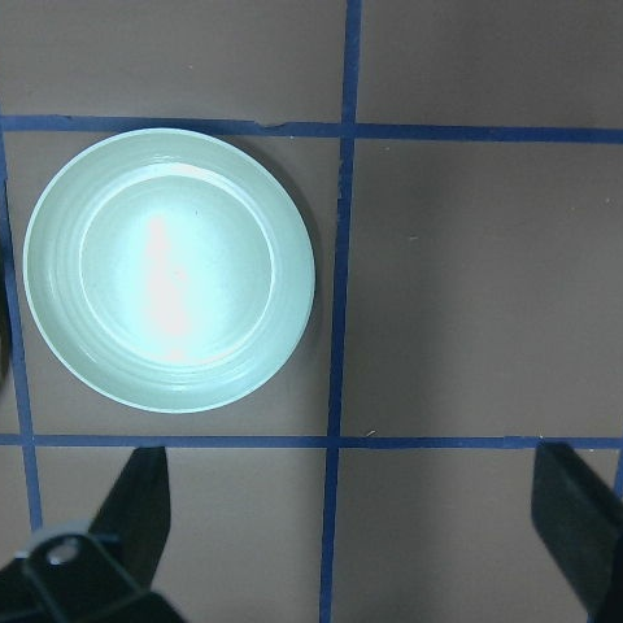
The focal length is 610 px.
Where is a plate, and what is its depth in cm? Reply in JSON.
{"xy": [168, 258], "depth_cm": 42.6}
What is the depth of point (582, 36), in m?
0.399
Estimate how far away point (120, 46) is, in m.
0.392
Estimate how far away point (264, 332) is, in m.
0.437
